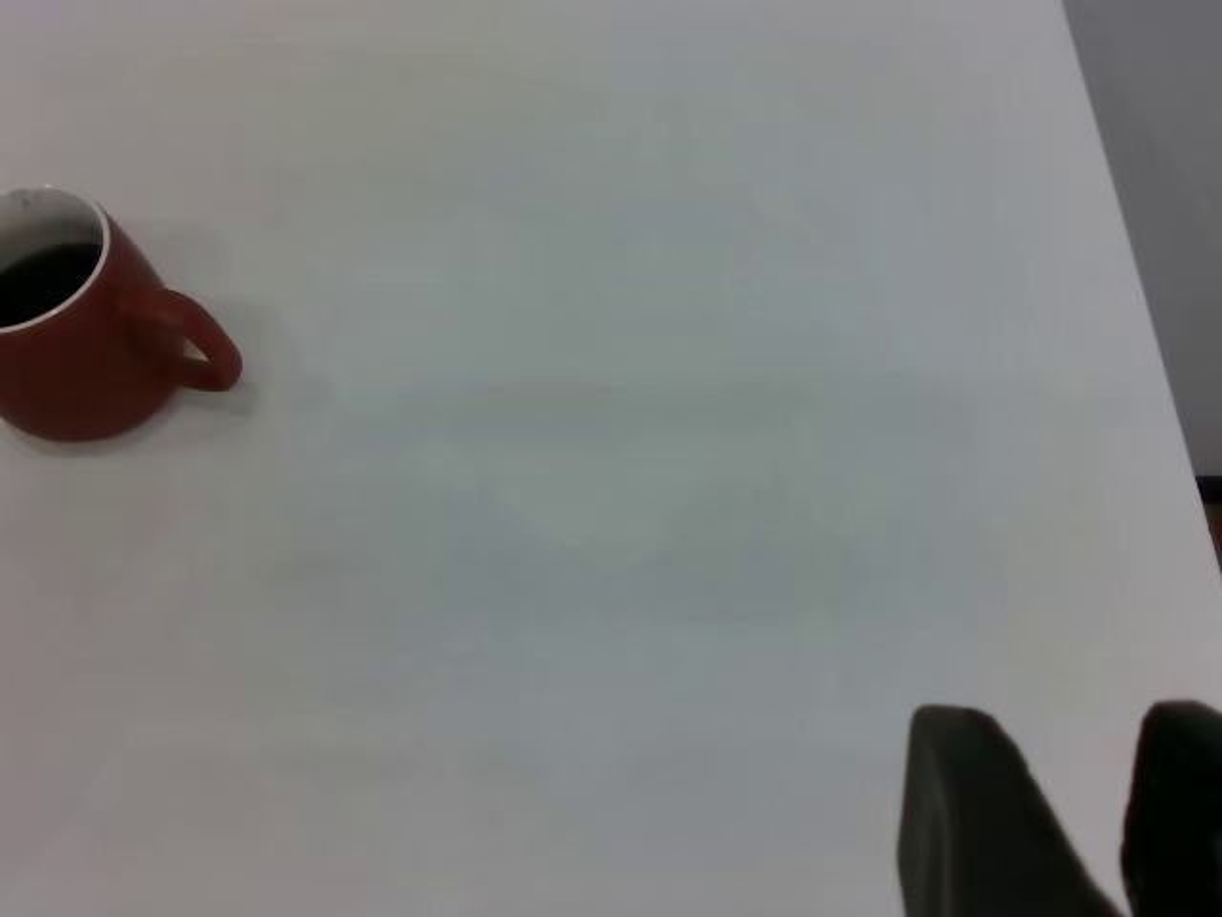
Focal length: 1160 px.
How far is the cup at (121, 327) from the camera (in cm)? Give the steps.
True size ≈ 9.4 cm
Opposite edges: (121, 228), (121, 434)
Size in pixels = 434 − 228 = 206 px
Depth = focal length × true size ÷ size in pixels = 1160 × 9.4 ÷ 206 = 52.9 cm
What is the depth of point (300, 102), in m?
0.635
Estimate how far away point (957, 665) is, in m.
0.487
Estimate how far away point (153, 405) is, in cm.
53.9
